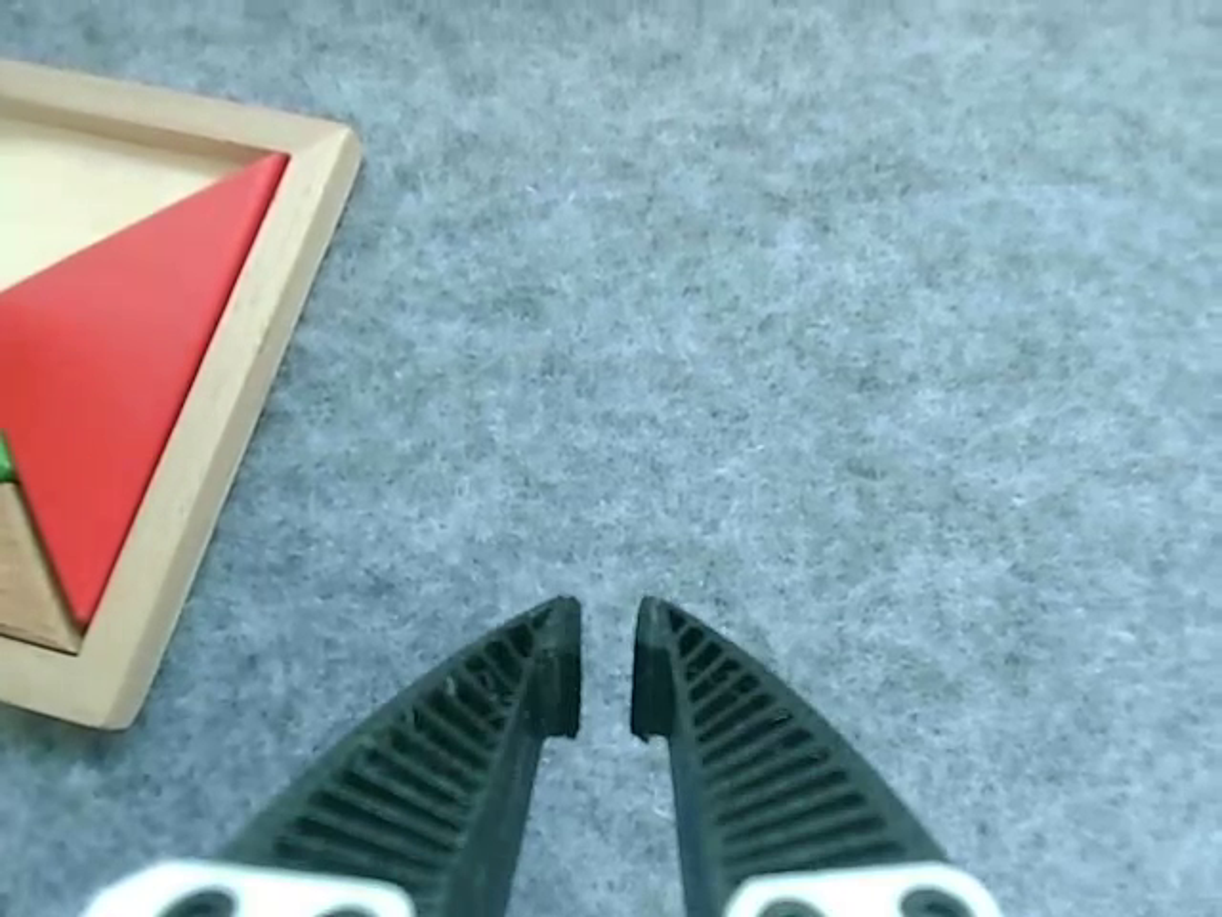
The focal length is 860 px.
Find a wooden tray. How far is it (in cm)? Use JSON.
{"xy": [107, 161], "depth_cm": 18.2}
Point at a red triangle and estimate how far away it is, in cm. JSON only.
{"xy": [104, 333], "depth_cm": 16.2}
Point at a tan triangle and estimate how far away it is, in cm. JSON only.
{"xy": [31, 602], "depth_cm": 14.8}
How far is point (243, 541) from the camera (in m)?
0.16
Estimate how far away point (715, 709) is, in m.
0.10
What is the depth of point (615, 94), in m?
0.19
